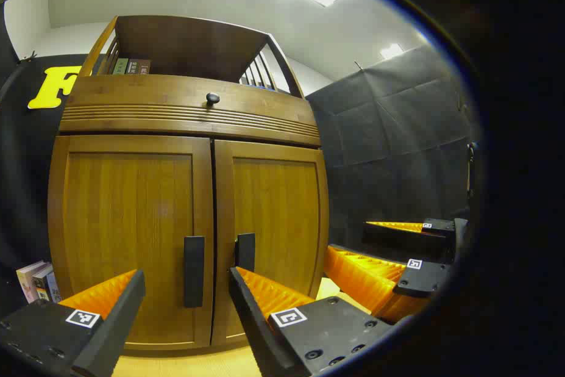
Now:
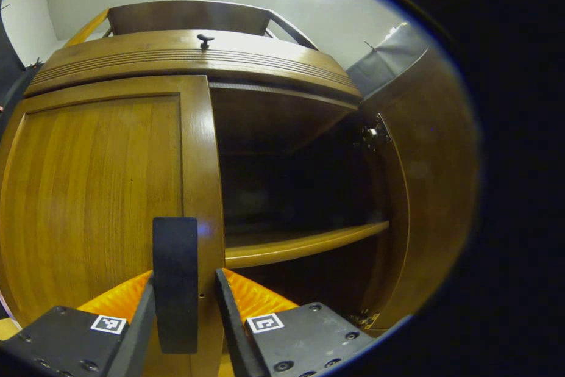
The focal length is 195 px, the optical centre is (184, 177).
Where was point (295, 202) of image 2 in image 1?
hidden
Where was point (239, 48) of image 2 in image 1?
[239, 107]
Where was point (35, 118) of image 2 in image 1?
[79, 158]
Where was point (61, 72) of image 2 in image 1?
[93, 113]
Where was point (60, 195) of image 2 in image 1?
[116, 221]
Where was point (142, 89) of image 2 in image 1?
[168, 149]
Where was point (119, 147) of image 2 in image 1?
[155, 192]
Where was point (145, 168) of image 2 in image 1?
[172, 206]
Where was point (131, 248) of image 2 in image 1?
[164, 251]
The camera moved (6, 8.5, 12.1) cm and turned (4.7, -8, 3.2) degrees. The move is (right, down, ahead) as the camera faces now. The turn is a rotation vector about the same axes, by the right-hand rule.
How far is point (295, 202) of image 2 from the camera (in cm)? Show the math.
Match in image 1: hidden, so can't triangulate
Depth ≈ 46.9 cm
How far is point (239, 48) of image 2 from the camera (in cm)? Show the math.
Match in image 1: (239, 107)
Lens distortion: too large to triangulate
Depth ≈ 22.3 cm
